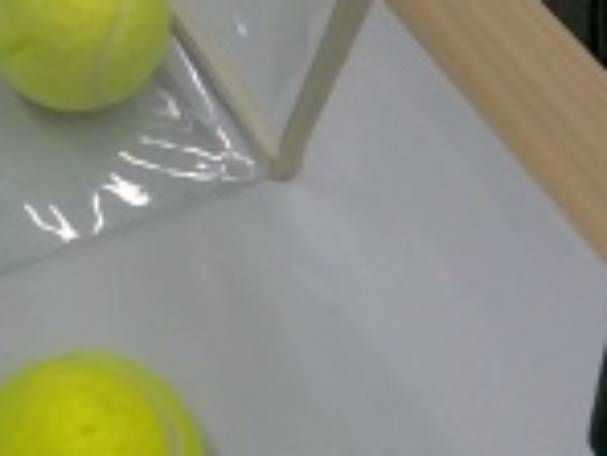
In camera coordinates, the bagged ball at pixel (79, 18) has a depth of 29 centimeters.
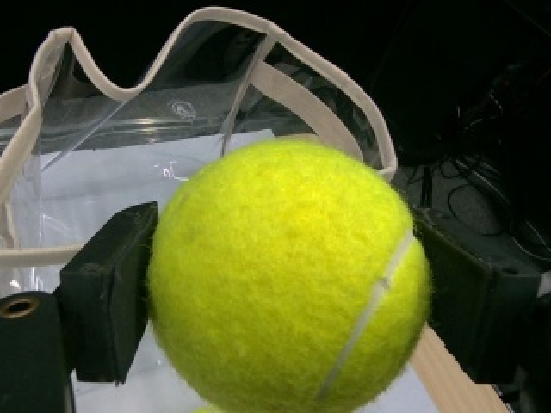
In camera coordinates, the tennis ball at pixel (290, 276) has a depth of 7 centimeters.
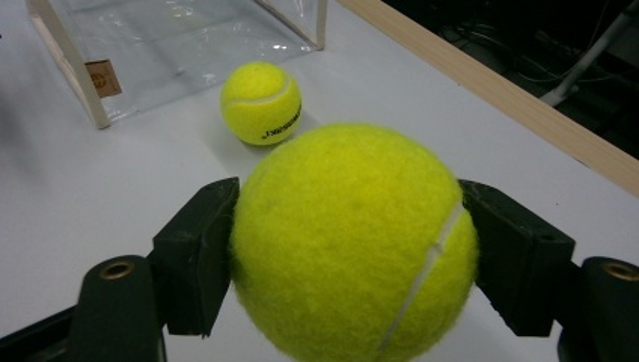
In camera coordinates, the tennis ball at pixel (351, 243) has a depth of 7 centimeters.
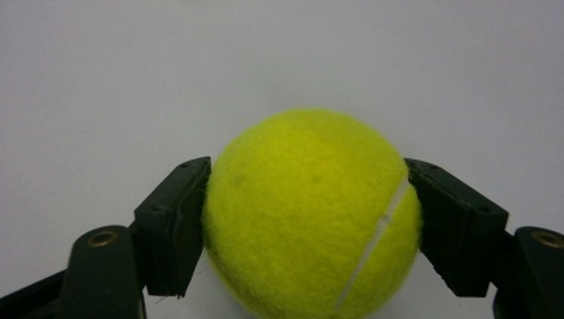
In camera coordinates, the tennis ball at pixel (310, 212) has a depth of 7 centimeters.
